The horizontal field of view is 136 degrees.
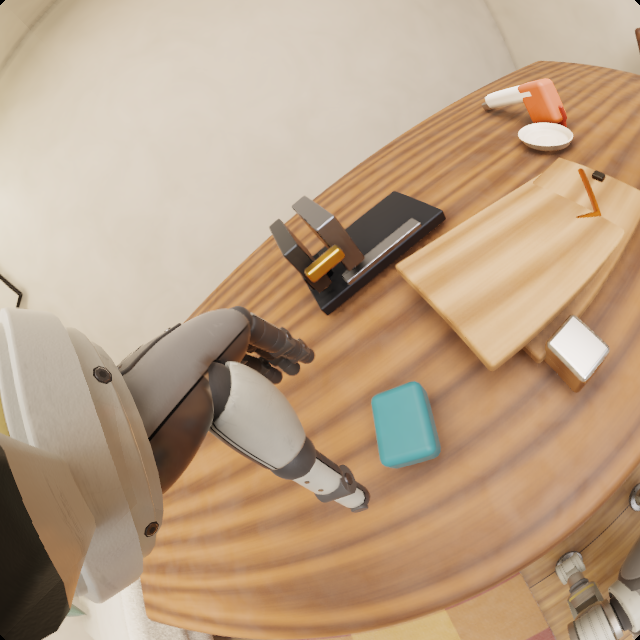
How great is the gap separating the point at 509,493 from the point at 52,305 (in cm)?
223.3

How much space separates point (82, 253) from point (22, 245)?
1.681ft

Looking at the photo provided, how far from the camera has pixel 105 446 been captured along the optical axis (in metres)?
0.028

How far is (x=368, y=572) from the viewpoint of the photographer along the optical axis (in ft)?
0.540

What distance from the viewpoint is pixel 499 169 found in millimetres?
330

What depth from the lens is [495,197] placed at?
30.9 centimetres

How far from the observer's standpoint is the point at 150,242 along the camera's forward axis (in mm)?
1277

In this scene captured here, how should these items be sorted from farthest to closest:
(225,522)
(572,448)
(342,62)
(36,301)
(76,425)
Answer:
1. (36,301)
2. (342,62)
3. (225,522)
4. (572,448)
5. (76,425)

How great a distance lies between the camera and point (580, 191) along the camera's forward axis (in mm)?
197

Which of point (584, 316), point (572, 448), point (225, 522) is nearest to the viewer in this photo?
point (572, 448)

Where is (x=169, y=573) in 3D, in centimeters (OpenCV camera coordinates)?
(-25.8, 43.4, 26.3)

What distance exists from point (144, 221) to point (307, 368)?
1.404 m

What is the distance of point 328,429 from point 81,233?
1.699 meters

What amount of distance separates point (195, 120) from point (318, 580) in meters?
1.614

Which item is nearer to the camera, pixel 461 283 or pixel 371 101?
pixel 461 283

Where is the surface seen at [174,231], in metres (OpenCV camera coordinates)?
(-0.808, -0.491, 1.297)

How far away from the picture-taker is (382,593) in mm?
145

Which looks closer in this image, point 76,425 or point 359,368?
point 76,425

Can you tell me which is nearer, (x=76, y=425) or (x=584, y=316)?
(x=76, y=425)

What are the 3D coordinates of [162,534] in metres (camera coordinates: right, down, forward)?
(-0.289, 0.394, 0.325)

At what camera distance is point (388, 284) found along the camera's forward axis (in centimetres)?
34.8

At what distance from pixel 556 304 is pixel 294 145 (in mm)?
1450

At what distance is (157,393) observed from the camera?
0.052 meters
